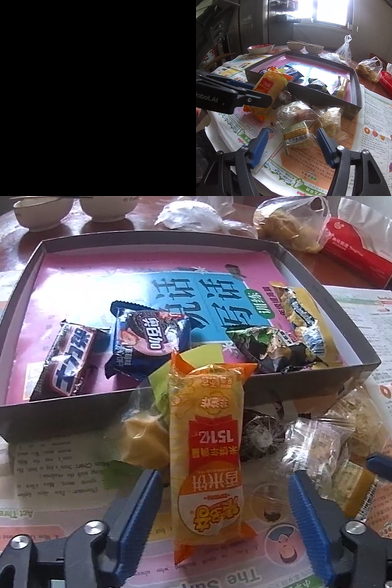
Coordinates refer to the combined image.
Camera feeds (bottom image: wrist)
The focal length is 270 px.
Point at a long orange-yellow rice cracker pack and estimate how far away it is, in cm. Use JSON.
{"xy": [207, 455], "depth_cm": 11.8}
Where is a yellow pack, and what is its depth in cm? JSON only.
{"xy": [303, 316], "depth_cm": 22.7}
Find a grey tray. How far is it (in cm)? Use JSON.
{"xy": [67, 412], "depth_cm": 12.8}
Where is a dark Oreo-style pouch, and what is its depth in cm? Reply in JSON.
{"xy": [146, 338], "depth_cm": 16.3}
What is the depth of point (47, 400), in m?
0.114
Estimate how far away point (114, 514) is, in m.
0.080
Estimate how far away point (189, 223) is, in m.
0.335
